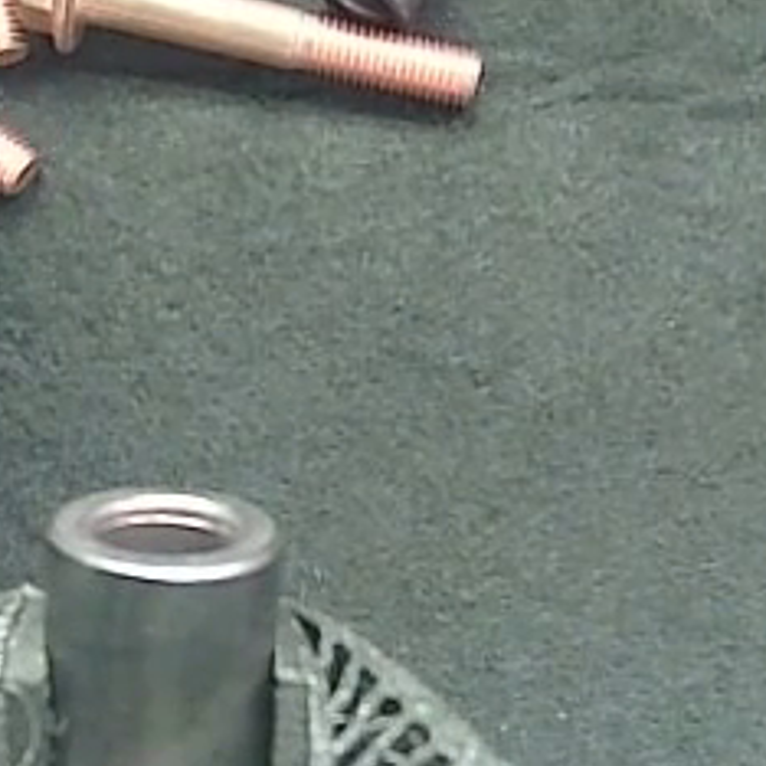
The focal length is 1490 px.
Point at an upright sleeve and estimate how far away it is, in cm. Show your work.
Position in the image: (158, 715)
Endpoints: (47, 730), (273, 740)
Apparent size = √((273 − 47)² + (740 − 730)²) = 226 px
True size ≈ 1.8 cm
Depth = focal length × true size / apparent size = 1490 × 1.8 / 226 = 11.9 cm
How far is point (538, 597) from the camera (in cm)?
22.9
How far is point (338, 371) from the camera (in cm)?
24.0
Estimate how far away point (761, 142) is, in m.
0.24
